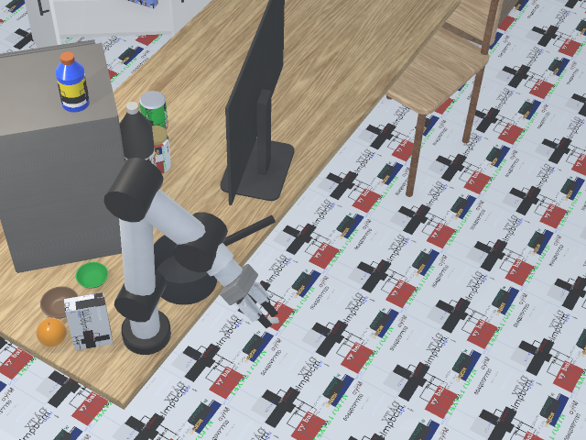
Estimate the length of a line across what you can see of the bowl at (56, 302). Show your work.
True span ≈ 8.2 cm
Edge pixels: (49, 315), (65, 287)
Apparent span = √((65 − 49)² + (315 − 287)²) = 32 px
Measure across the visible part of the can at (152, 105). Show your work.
True span ≈ 9.6 cm
Edge pixels: (151, 91), (155, 124)
Apparent span = √((155 − 151)² + (124 − 91)²) = 33 px
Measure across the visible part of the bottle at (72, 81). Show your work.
True span ≈ 6.2 cm
Edge pixels: (57, 84), (85, 79)
Apparent span = √((85 − 57)² + (84 − 79)²) = 28 px
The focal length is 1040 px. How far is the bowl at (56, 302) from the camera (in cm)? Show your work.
Distance from the camera = focal length × true span ÷ apparent span = 1040 × 8.2 ÷ 32 = 266.5 cm
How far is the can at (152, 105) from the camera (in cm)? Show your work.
Distance from the camera = focal length × true span ÷ apparent span = 1040 × 9.6 ÷ 33 = 302.5 cm
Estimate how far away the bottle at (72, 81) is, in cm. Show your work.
Distance from the camera = focal length × true span ÷ apparent span = 1040 × 6.2 ÷ 28 = 230.3 cm
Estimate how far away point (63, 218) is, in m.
2.568
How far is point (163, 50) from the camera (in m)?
3.246
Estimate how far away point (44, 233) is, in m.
2.590
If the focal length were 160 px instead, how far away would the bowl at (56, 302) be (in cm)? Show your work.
Distance from the camera = focal length × true span ÷ apparent span = 160 × 8.2 ÷ 32 = 41.0 cm
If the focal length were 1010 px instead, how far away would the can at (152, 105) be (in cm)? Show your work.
Distance from the camera = focal length × true span ÷ apparent span = 1010 × 9.6 ÷ 33 = 293.8 cm
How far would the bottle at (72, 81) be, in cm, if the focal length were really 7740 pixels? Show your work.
Distance from the camera = focal length × true span ÷ apparent span = 7740 × 6.2 ÷ 28 = 1713.9 cm
